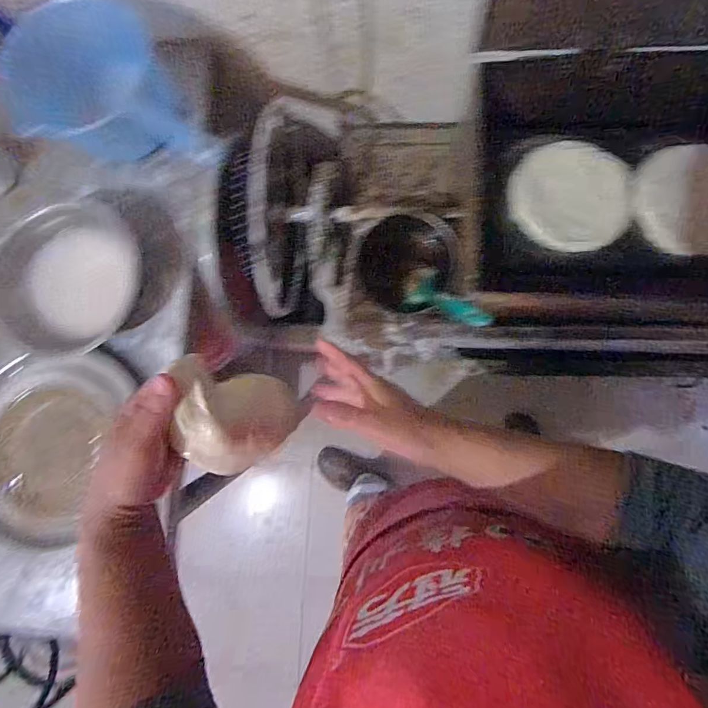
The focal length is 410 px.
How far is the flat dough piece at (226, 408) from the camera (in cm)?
37.3
